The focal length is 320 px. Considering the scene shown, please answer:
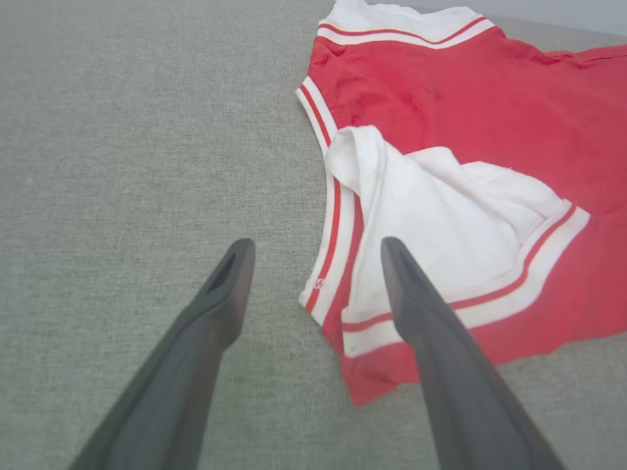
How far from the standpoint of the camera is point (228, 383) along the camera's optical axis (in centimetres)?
14.3

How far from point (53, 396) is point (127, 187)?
107mm

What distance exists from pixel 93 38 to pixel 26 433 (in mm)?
281

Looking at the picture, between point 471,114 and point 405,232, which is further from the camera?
point 471,114

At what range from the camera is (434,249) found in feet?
0.488

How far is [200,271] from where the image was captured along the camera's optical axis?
164 mm

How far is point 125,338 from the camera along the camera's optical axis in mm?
149

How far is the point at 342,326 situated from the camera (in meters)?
0.149

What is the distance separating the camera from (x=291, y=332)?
15.3 centimetres

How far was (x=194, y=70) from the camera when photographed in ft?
0.788

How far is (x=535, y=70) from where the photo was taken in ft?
0.887

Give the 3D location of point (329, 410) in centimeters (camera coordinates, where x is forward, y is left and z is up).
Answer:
(14.1, -0.7, -7.6)

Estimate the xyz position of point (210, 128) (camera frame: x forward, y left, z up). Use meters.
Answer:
(0.209, 0.066, 0.069)

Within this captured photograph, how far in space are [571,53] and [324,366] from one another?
1.208ft

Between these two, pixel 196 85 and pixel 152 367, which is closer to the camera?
pixel 152 367

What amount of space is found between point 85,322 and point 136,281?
0.027 meters

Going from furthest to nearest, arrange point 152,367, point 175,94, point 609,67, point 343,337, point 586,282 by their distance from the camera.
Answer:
1. point 609,67
2. point 175,94
3. point 586,282
4. point 343,337
5. point 152,367

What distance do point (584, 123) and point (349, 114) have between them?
195 mm

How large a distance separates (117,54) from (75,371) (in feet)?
0.756

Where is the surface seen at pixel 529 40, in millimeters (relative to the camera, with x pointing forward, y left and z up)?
(306, -223, 202)

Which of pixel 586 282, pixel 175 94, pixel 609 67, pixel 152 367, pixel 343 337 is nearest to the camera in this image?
pixel 152 367

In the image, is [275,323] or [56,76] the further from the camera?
[56,76]

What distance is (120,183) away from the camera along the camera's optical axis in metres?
0.186
